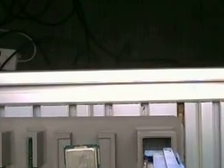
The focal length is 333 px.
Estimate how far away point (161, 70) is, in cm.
37.0
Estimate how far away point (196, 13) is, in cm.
120.5
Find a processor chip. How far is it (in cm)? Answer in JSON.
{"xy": [81, 163], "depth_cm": 34.6}
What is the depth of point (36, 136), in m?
0.33
